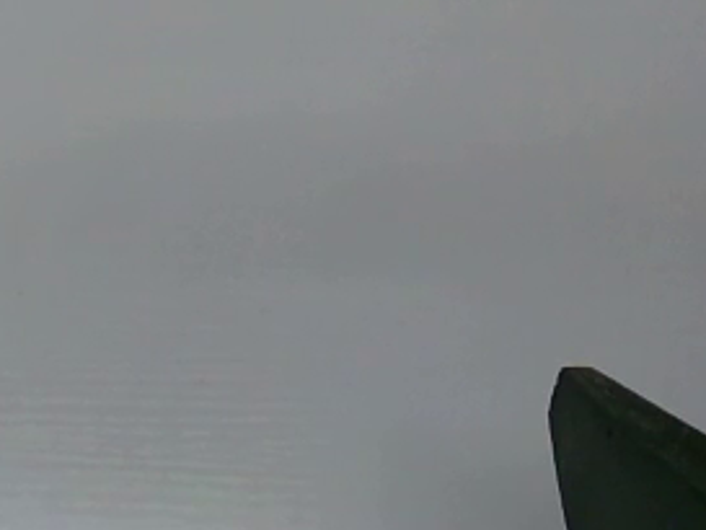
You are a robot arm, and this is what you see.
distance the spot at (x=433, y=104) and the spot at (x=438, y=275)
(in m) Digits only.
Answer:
0.069
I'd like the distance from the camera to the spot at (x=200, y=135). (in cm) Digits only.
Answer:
40.6
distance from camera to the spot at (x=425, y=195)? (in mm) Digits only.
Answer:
388
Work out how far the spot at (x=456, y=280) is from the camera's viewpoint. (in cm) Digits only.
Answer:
37.8
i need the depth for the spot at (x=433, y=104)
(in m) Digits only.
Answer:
0.398
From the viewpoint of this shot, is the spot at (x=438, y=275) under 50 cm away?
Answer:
Yep
